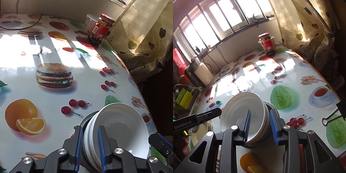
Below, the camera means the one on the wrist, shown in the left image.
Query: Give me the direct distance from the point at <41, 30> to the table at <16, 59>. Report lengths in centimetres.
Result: 19.6 centimetres
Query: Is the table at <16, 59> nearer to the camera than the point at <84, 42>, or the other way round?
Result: the table at <16, 59>
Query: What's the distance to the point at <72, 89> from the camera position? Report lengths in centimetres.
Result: 26.5 centimetres
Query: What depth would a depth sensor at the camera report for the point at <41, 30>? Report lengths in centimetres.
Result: 37.3 centimetres
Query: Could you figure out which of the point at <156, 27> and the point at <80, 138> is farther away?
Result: the point at <156, 27>
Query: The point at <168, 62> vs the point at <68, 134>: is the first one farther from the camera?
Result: yes
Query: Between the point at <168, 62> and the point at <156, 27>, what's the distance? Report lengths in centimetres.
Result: 44.5 centimetres
